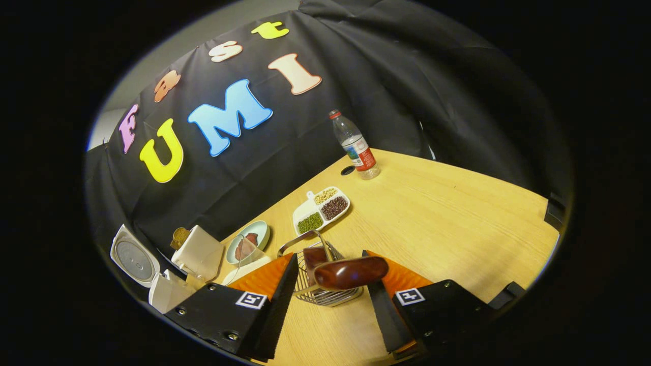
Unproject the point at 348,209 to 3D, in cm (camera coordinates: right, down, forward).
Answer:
(5.1, 6.4, 37.8)

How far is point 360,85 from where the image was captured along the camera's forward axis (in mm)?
612

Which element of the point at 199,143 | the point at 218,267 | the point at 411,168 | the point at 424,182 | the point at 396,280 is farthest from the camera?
the point at 199,143

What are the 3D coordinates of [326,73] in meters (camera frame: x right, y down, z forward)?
(-0.001, -0.609, 0.607)

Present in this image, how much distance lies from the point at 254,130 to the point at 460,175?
74.5 cm

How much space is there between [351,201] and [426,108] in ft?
1.74

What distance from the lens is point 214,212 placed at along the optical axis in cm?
69.1

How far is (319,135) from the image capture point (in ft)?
2.33

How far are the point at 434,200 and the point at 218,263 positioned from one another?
0.69 metres

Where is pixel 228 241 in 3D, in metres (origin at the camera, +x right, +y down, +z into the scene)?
(-0.447, 0.285, 0.607)

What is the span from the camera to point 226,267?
42.0cm

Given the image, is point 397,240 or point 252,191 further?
point 252,191

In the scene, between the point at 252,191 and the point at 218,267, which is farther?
the point at 252,191

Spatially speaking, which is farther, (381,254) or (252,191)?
(252,191)

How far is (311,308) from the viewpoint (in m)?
0.19

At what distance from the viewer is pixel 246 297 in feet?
0.20

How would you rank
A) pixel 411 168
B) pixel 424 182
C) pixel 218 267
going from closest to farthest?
pixel 424 182 < pixel 411 168 < pixel 218 267

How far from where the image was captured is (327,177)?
24.05 inches

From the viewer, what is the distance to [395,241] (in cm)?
23.7

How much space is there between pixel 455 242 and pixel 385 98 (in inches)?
28.15

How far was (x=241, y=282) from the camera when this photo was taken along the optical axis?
85mm

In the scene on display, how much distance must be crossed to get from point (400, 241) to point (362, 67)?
2.626ft

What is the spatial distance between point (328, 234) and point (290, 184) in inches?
18.07
